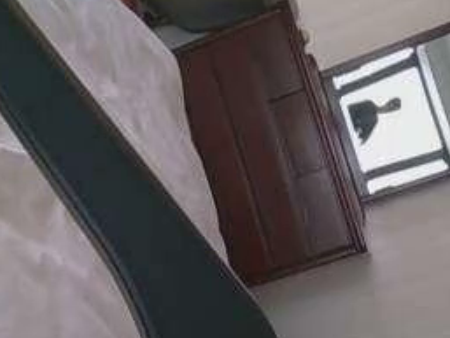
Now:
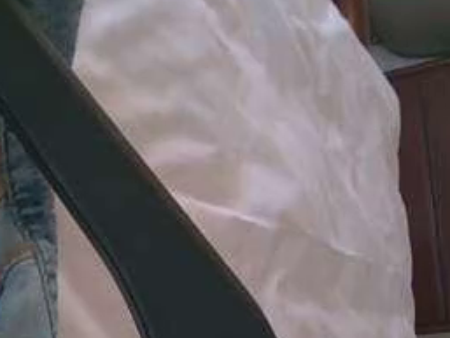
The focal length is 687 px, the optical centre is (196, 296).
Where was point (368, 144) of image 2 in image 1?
[147, 95]
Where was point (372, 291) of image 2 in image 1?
hidden
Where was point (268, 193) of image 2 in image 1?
hidden
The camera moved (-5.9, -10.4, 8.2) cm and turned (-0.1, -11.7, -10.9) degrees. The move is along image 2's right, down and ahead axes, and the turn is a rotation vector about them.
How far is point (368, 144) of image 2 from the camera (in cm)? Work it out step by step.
Match in image 1: (147, 95)
Lens distortion: small
Corrected for the turn = (147, 95) rotated by (0.1, 11.7, 10.9) degrees = (327, 99)
Shift in y = 99 - 144 = -45 px
Pixels from centre = 99 - 296 = -197 px
Depth = (focal length * move down - pixels from centre * move ahead) / shift = (687 * (-10.4) - (-197) * 8.2) / (-45) = (-7144.8 - (-1615.4)) / (-45) = -5529.4 / (-45) = 122.9 cm
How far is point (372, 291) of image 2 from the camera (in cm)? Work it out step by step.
Match in image 1: hidden, so can't triangulate
Estimated depth: about 114.9 cm
